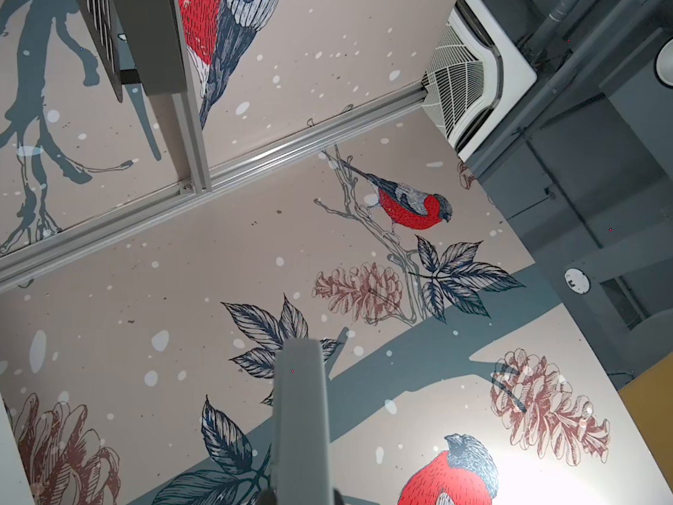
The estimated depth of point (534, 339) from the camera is 0.782 metres.
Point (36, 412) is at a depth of 0.595 metres.
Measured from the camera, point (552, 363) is 0.774 metres away.
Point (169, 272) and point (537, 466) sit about 0.726 metres from each other.
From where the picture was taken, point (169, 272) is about 0.709 metres away.
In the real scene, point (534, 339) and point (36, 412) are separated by 0.882 metres, point to point.
